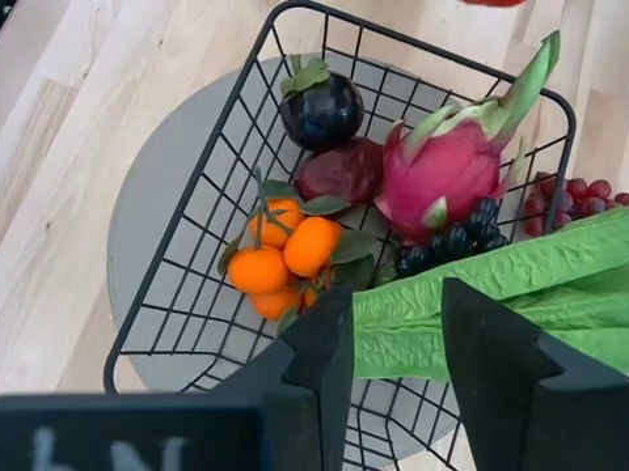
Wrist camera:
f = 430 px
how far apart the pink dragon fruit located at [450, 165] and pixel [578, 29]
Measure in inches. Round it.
12

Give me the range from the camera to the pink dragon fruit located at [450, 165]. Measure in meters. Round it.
0.29

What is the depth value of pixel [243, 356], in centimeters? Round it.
36

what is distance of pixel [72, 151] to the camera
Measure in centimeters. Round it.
40

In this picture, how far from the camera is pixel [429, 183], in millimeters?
292

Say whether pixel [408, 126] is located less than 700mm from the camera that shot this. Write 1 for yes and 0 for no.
1

